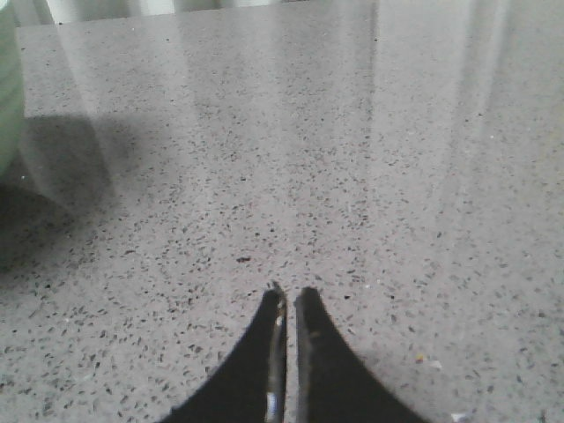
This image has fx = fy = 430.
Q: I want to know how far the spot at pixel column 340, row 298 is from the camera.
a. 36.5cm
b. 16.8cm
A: b.
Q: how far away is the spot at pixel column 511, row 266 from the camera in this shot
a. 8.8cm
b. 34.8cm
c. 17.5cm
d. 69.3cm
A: c.
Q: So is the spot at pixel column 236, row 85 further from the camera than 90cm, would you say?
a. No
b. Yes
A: a.
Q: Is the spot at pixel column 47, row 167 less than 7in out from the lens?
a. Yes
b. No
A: b.
